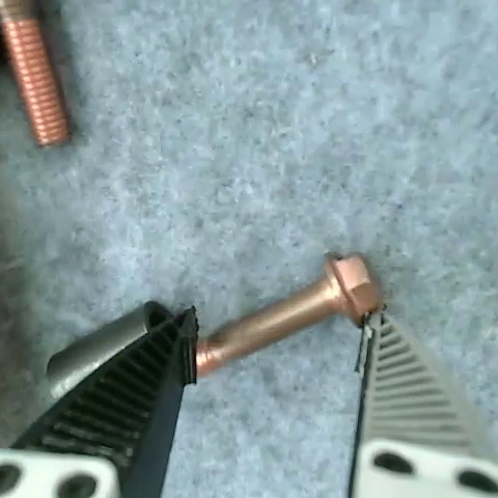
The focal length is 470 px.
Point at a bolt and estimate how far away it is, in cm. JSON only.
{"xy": [347, 291], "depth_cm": 11.5}
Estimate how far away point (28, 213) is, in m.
0.126
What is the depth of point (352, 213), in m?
0.119
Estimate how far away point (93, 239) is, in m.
0.127
